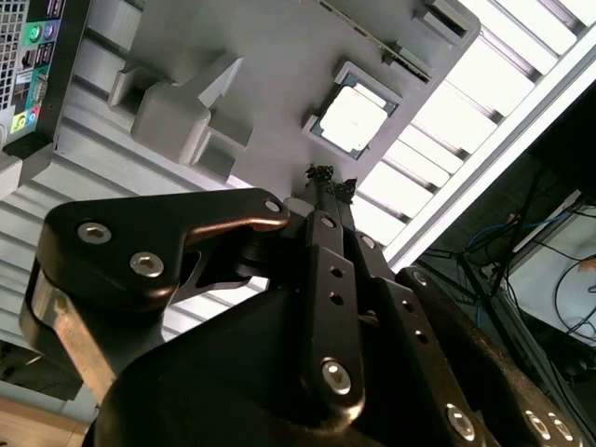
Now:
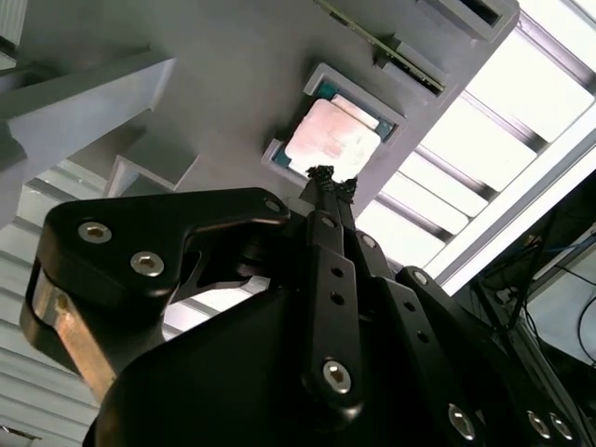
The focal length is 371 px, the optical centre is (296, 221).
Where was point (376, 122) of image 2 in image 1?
[384, 102]
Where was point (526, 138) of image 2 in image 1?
[489, 113]
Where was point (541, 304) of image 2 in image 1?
[522, 278]
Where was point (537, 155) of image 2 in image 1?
[497, 126]
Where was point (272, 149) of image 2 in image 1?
[310, 122]
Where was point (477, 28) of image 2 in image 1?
[451, 38]
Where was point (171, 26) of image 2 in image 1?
[242, 36]
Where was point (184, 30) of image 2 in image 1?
[251, 38]
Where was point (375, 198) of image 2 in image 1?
[381, 160]
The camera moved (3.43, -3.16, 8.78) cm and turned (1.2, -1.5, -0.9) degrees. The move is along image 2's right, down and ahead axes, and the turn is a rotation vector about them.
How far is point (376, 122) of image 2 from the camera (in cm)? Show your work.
Match in image 1: (384, 102)
Lens distortion: small
Without the rotation = (384, 102) rotated by (-1.2, 1.5, 0.9) degrees = (396, 111)
Shift in x = 396 - 376 = 20 px
Pixels from centre = 396 - 296 = 100 px
Depth = (focal length · move right - pixels from centre · move ahead) / shift = (371 · 3.43 - 100 · 8.78) / 20 = (1272.53 - 878) / 20 = 394.53 / 20 = 19.7 cm
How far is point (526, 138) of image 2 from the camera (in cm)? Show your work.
Match in image 1: (489, 113)
Lens distortion: small
Without the rotation = (489, 113) rotated by (-1.2, 1.5, 0.9) degrees = (502, 123)
Shift in x = 502 - 526 = -24 px
Pixels from centre = 502 - 296 = 206 px
Depth = (focal length · move right - pixels from centre · move ahead) / shift = (371 · 3.43 - 206 · 8.78) / (-24) = (1272.53 - 1808.68) / (-24) = -536.15 / (-24) = 22.3 cm
